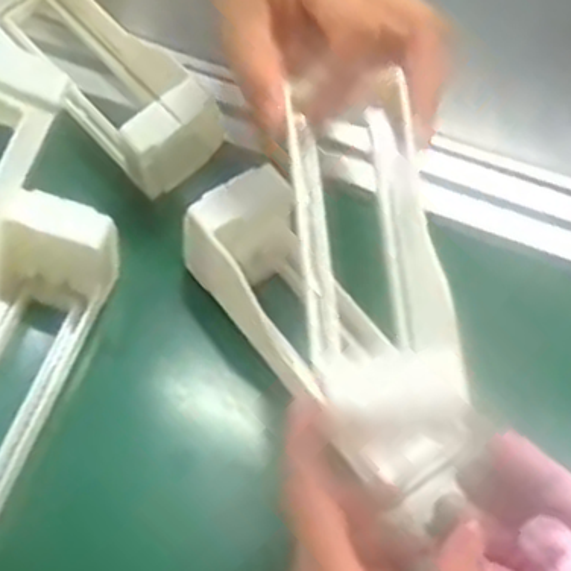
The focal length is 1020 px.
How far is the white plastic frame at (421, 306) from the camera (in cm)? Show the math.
Edges: (358, 89), (424, 485)
True size ≈ 16.0 cm
Size in the image = √((424 - 358)² + (485 - 89)²) = 401 px
Depth = focal length · true size / size in the image = 1020 · 16.0 / 401 = 40.7 cm
